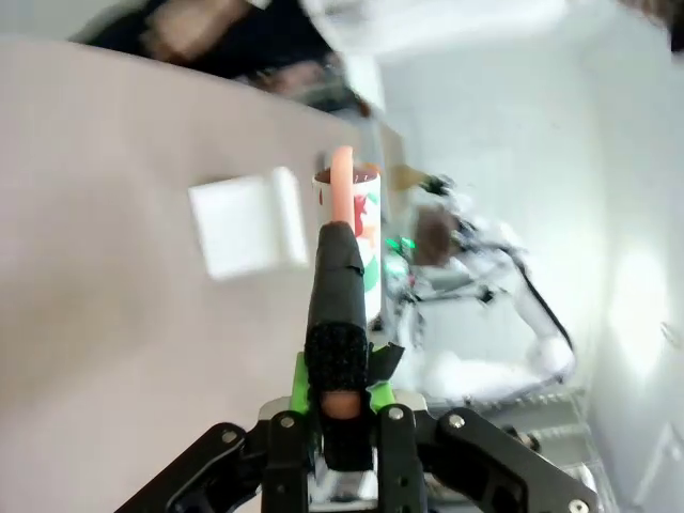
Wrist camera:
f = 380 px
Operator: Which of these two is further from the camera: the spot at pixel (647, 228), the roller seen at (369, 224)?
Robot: the spot at pixel (647, 228)
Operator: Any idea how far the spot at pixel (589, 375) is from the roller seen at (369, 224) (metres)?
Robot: roughly 4.79 metres
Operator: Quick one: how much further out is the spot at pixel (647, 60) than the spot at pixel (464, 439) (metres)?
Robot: roughly 1.73 metres
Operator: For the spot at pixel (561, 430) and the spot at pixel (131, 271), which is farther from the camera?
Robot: the spot at pixel (561, 430)
